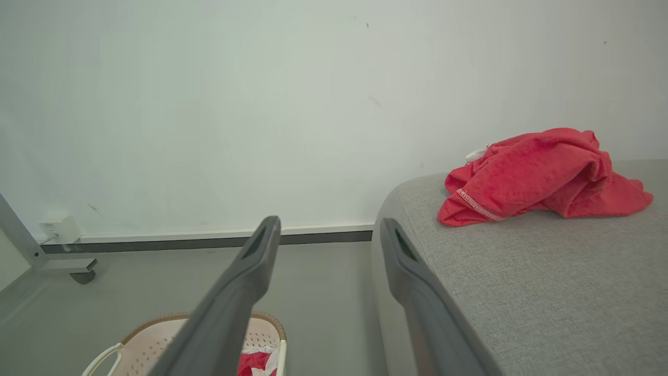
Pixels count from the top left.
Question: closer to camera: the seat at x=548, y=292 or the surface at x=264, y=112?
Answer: the seat at x=548, y=292

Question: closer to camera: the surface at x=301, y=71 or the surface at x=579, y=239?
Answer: the surface at x=579, y=239

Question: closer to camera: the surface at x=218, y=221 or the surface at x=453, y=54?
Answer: the surface at x=453, y=54

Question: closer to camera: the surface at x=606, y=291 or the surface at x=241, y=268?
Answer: the surface at x=241, y=268

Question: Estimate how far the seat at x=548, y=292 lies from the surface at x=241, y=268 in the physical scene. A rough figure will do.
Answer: 27 cm

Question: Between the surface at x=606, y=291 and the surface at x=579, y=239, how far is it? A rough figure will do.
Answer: 7 cm

